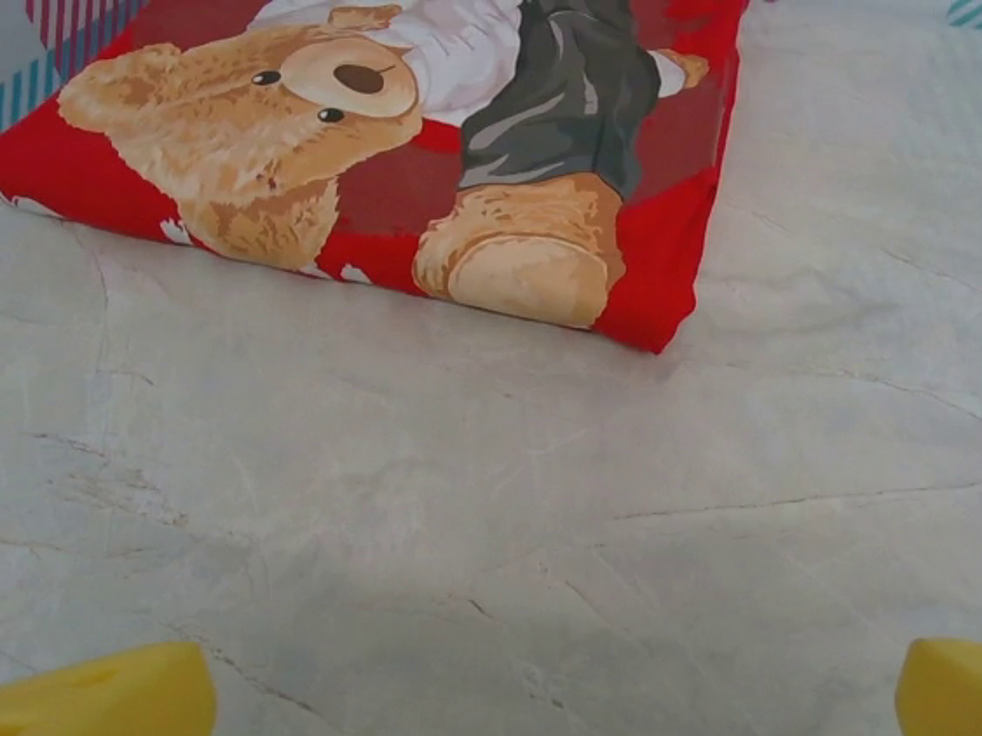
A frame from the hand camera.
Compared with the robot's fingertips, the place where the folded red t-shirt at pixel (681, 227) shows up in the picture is higher.
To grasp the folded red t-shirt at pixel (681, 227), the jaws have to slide right.
